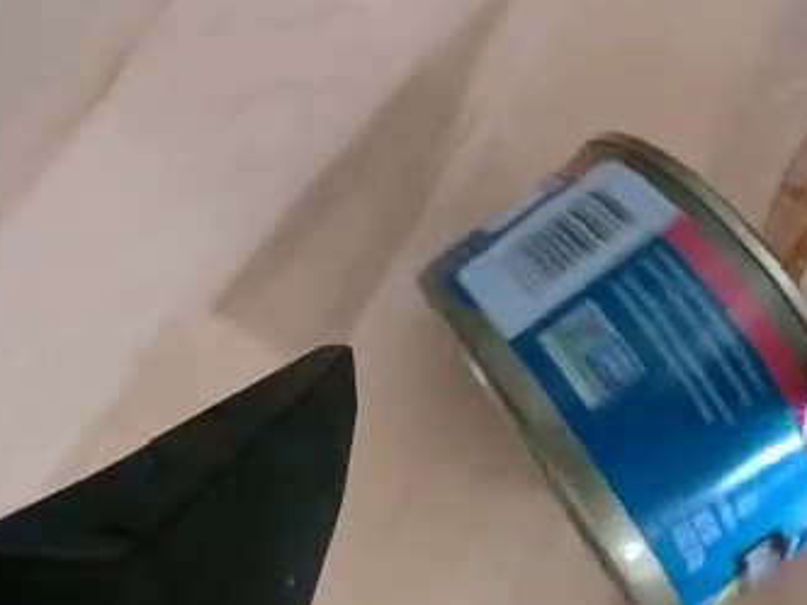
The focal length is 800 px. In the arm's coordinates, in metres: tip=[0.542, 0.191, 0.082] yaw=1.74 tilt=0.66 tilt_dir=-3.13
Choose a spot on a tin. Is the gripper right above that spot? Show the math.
Tin: pixel (642, 387)
Going straight down, the gripper lands at: (597, 378)
Offset right in the image ~ 0.006 m
Offset up in the image ~ -0.001 m
Image right, in the arm's axes = (cos(yaw), sin(yaw)) = (cos(1.74), sin(1.74)) = (-0.168, 0.986)
Image up, in the arm's axes = (-sin(yaw), cos(yaw)) = (-0.986, -0.168)
Move = offset right * image right + offset up * image up = 0.006 * (-0.168, 0.986) + (-0.001) * (-0.986, -0.168) = (0.000, 0.006) m
New position = tip + move = (0.542, 0.191) + (0.000, 0.006) = (0.542, 0.197) m
Distance to move = sqrt(0.000**2 + 0.006**2) = 0.006 m
Lined up (within 0.02 m)? 0.006 < 0.02, so yes
